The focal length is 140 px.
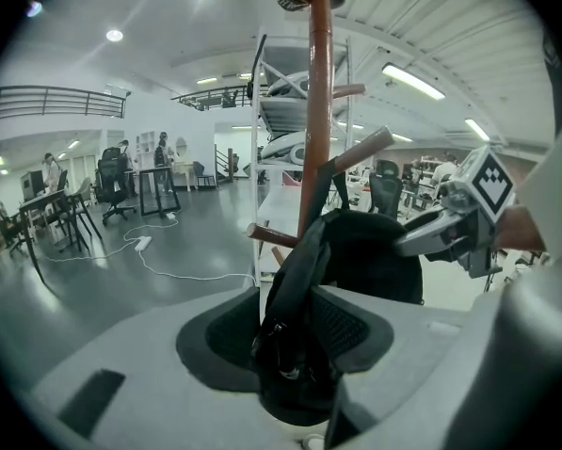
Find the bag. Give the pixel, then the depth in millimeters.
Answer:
(307, 291), 97 millimeters

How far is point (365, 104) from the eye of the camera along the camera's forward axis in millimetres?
2739

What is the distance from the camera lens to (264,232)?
16.1 cm

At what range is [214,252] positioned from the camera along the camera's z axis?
1.23m

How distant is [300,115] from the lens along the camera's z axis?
939 mm

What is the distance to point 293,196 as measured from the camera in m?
1.76

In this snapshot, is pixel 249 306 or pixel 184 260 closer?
pixel 249 306

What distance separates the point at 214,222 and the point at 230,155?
4045mm

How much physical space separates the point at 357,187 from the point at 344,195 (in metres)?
2.17

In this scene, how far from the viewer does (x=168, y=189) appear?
7.011 ft

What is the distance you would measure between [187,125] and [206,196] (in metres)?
2.47

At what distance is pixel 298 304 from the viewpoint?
92mm

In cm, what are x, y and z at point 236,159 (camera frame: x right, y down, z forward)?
(-169.8, -248.3, 496.7)

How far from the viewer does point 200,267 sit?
3.404 ft

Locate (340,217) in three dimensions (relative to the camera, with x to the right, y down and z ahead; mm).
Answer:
(63, -7, 144)

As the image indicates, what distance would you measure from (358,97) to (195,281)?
466.8cm

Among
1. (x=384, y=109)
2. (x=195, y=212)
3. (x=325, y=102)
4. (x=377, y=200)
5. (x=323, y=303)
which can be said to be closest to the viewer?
(x=323, y=303)

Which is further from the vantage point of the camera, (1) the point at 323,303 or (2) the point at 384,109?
(2) the point at 384,109
